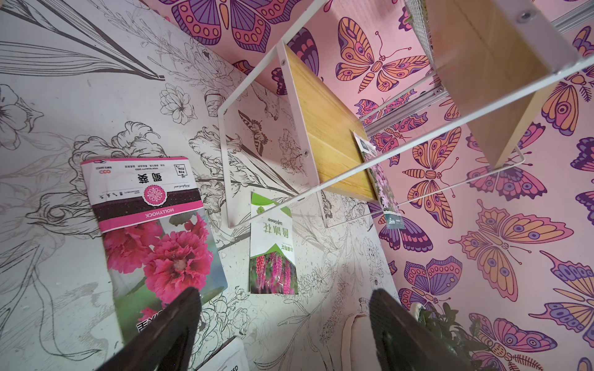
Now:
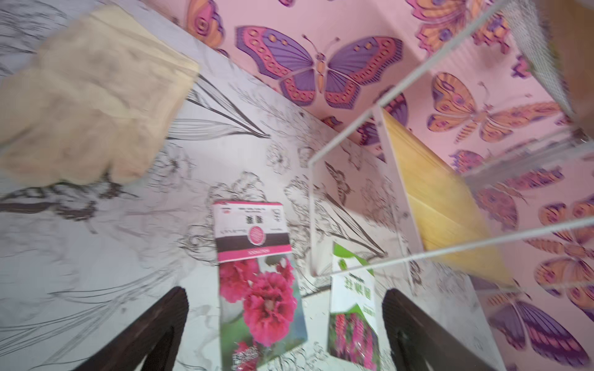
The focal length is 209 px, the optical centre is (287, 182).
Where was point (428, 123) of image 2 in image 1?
[336, 72]
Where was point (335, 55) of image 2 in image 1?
out of view
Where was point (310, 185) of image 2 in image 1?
[221, 136]
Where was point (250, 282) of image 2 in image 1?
[151, 246]
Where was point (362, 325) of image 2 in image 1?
[280, 260]
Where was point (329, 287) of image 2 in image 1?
[247, 234]
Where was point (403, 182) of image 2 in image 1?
[305, 123]
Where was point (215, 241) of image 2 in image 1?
[93, 209]
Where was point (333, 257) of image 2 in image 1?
[252, 207]
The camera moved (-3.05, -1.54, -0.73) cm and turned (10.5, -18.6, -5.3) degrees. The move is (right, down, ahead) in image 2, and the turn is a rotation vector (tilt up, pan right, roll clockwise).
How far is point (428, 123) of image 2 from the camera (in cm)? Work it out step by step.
Same point in image 1: (336, 72)
Lens distortion: small, but non-square pixels can throw off triangulation
Estimated depth ≈ 57.9 cm
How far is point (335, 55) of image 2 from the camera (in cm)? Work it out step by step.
Same point in image 1: out of view, so can't triangulate
Estimated depth ≈ 42.7 cm
